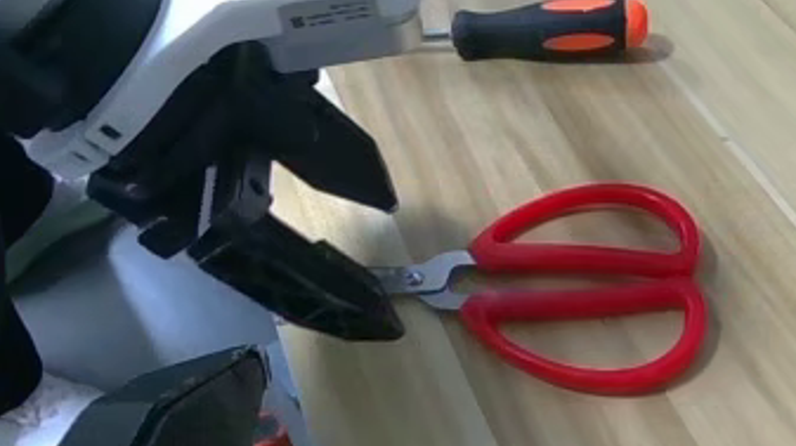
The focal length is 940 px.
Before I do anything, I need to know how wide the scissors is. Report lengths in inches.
3.6
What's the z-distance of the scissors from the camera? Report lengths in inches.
12.6
